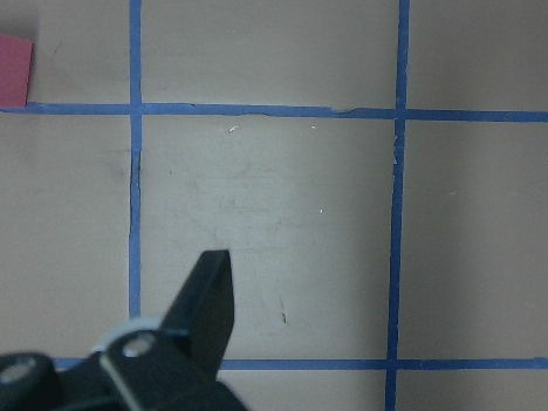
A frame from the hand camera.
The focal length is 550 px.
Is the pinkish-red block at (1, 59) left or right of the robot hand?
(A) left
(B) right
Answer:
(A)
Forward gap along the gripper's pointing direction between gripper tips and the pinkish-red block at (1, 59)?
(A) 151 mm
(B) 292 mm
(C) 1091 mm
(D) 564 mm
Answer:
(B)
